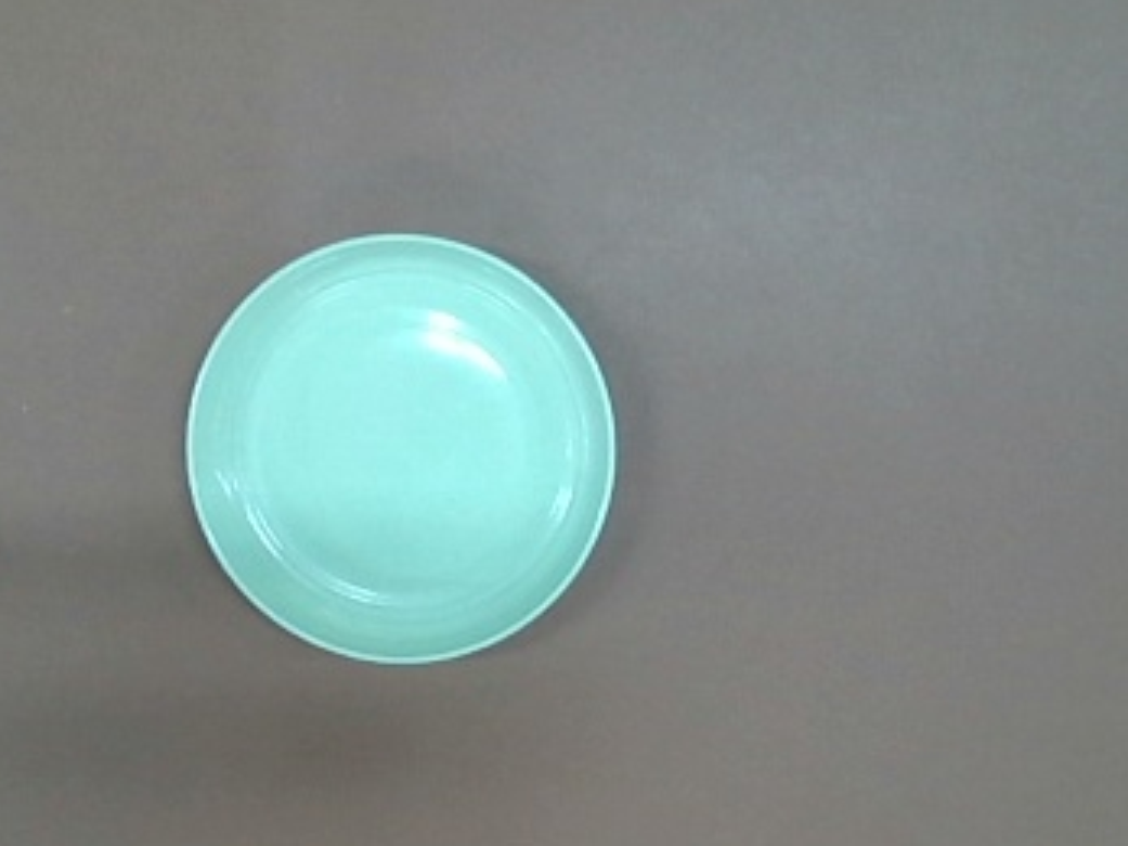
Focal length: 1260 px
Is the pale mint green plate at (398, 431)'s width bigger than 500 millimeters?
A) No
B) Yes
A
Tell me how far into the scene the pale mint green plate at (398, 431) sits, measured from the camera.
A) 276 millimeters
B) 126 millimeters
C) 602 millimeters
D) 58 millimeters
C
